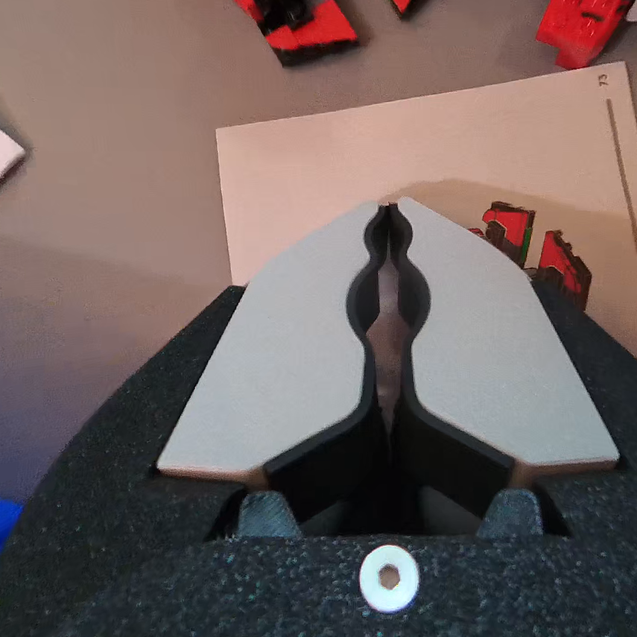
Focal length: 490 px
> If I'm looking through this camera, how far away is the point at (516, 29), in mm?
Around 132 mm.
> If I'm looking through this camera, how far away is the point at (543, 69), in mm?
Around 130 mm.
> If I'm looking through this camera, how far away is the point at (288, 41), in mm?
Around 139 mm.
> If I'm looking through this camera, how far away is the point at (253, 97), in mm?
Around 151 mm.
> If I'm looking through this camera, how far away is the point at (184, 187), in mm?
Around 157 mm.
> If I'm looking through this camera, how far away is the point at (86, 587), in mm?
Around 63 mm.
